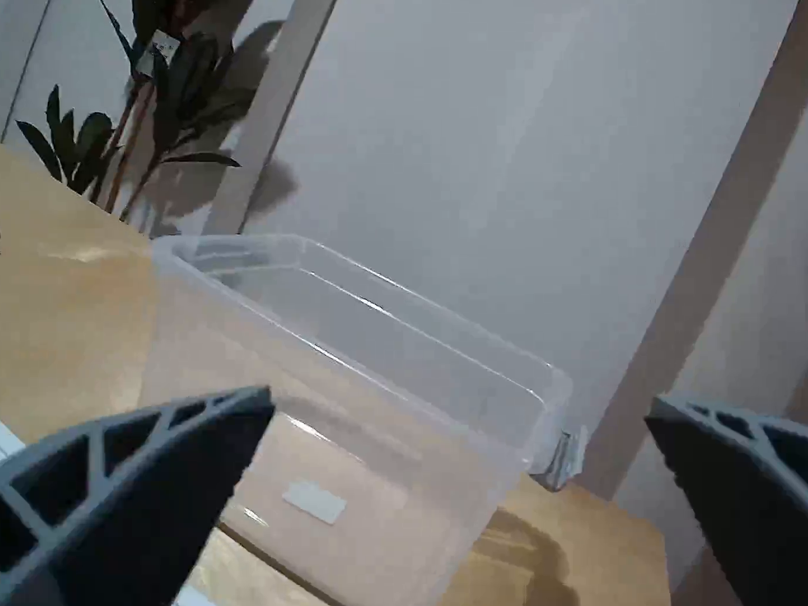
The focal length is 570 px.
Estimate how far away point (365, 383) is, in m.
0.306
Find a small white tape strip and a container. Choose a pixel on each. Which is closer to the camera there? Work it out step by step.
Small white tape strip: at (305, 493), depth ≈ 33.5 cm
Container: at (413, 416), depth ≈ 30.2 cm
Depths: 30.2 < 33.5
Closer: container
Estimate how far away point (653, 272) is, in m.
1.406
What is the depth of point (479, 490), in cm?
30.1
